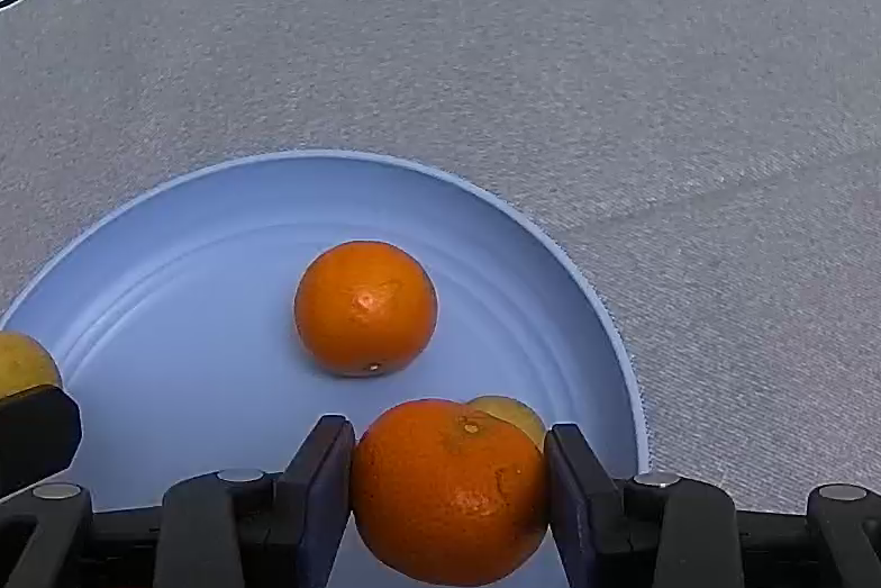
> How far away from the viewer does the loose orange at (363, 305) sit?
The camera is 0.218 meters from the loose orange at (363, 305).
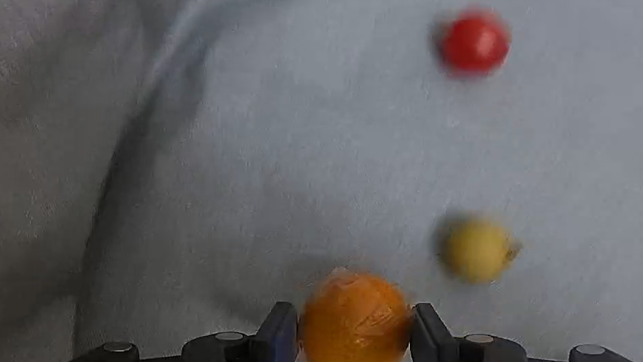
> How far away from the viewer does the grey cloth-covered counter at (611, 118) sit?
The camera is 0.259 meters from the grey cloth-covered counter at (611, 118).
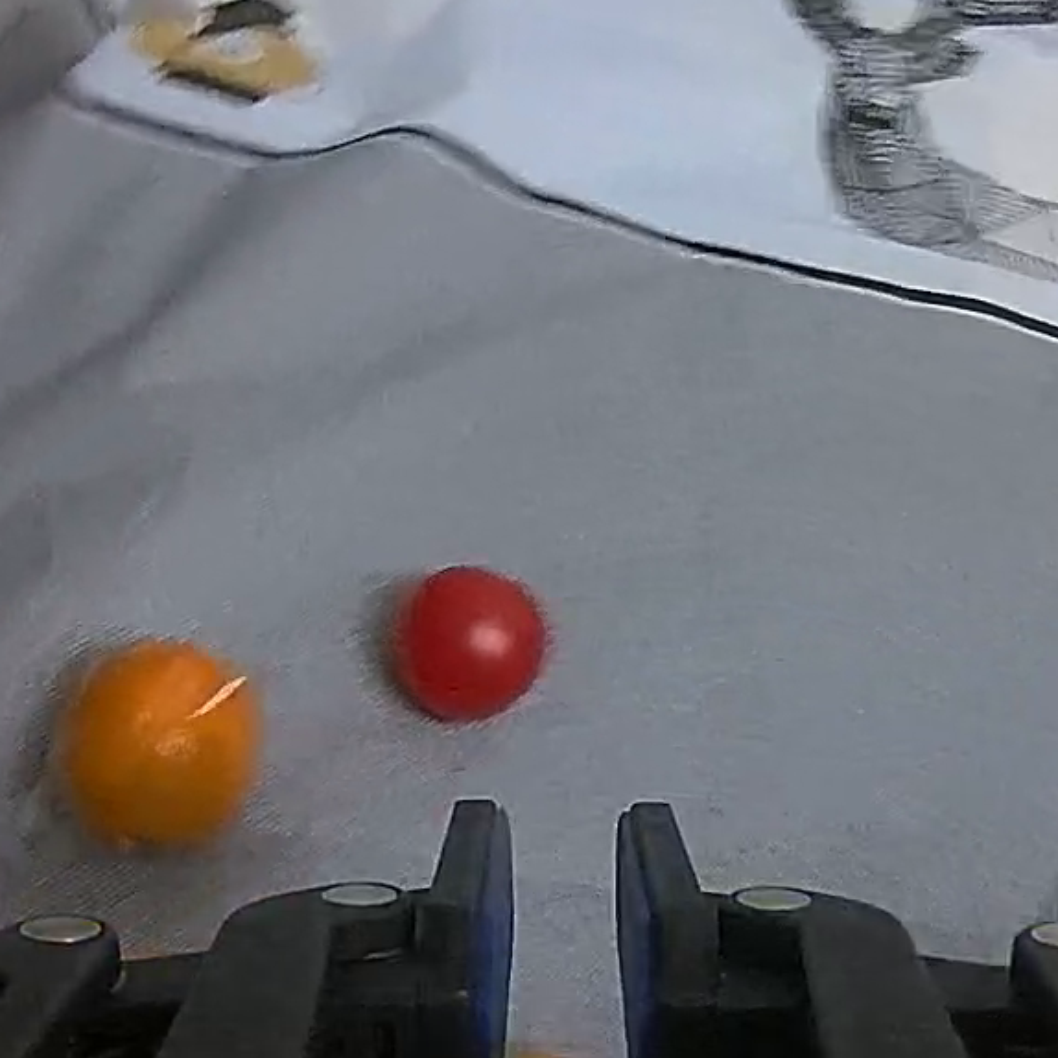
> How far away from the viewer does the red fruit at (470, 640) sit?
The camera is 0.279 meters from the red fruit at (470, 640).
